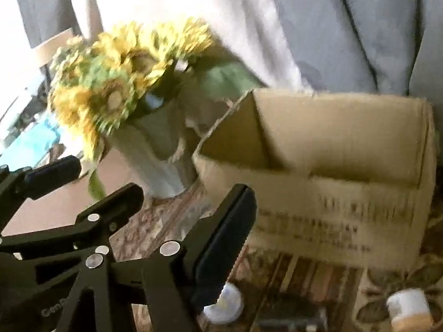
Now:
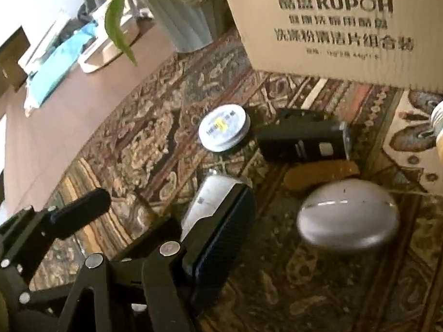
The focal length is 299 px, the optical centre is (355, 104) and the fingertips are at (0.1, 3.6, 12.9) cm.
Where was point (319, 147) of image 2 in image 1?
[306, 328]
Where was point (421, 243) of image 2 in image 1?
out of view
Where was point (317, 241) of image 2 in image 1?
out of view
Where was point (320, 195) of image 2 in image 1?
out of view
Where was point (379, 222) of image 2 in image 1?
out of view
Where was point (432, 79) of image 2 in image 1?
[387, 264]
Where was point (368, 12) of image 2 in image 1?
[336, 231]
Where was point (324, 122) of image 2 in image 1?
[307, 309]
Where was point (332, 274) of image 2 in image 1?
out of view
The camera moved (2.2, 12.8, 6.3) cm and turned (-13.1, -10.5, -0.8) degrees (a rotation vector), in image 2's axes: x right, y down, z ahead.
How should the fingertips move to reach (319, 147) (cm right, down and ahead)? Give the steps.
Match in image 1: (306, 328)
Lens distortion: too large to triangulate
Estimated depth ≈ 21.4 cm
Right of the camera = (x − centre x) × depth / focal length = (319 − 355) × 21.4 / 299 = -2.6 cm
Down from the camera = (y − centre y) × depth / focal length = (147 − 104) × 21.4 / 299 = 3.1 cm
Offset = (right, down, depth) − fingertips = (-2.6, 3.1, 21.4) − (0.1, 3.6, 12.9) = (-2.7, -0.5, 8.5) cm
Between the fingers? no
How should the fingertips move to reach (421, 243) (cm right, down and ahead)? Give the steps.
Match in image 1: out of view, so can't triangulate
Estimated depth ≈ 16.7 cm
Right of the camera ≈ 4.1 cm
Down from the camera ≈ 8.6 cm
Offset = (right, down, depth) − fingertips = (4.1, 8.6, 16.7) − (0.1, 3.6, 12.9) = (4.0, 5.0, 3.8) cm
Between the fingers? no
